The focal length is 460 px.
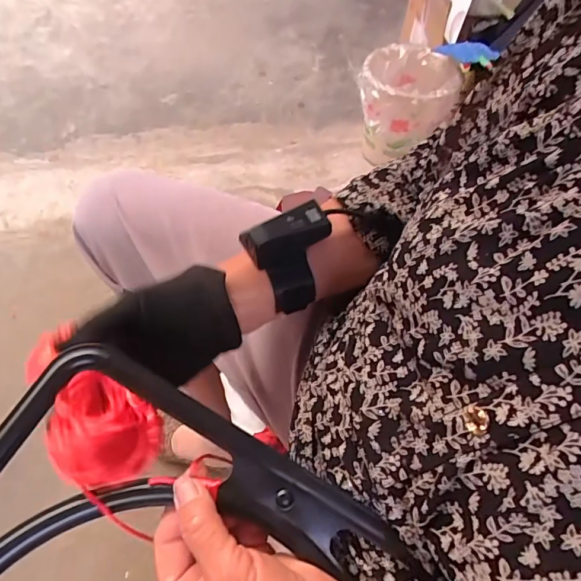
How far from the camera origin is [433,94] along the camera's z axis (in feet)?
3.051

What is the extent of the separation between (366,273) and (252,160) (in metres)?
0.799

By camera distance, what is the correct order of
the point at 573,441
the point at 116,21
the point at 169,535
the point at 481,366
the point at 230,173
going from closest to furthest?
1. the point at 573,441
2. the point at 481,366
3. the point at 169,535
4. the point at 230,173
5. the point at 116,21

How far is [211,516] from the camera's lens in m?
0.251

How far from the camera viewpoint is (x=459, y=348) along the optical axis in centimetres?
21.9

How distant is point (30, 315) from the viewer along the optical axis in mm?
928

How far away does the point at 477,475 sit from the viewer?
0.207m

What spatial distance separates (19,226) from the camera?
103.7 cm

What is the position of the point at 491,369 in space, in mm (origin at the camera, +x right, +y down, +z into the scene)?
(90, 35, 205)

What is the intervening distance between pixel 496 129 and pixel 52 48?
144.0 cm

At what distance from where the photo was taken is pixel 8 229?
102.8 cm

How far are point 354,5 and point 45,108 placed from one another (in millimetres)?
918

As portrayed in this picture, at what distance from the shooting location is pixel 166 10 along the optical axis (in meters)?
1.345

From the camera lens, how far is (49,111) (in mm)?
1240

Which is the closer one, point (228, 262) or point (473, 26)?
point (228, 262)

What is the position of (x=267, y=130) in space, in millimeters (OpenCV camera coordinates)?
(-58, -410, 1176)

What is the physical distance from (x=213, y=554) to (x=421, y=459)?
11.8 centimetres

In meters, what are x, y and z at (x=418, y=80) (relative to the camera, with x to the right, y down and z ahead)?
(0.279, -0.457, 1.000)

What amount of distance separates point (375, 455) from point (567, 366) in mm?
117

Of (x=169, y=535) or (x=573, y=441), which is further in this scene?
(x=169, y=535)

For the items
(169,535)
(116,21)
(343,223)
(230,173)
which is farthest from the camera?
(116,21)

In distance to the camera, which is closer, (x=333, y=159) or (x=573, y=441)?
(x=573, y=441)

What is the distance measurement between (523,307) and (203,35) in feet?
4.497
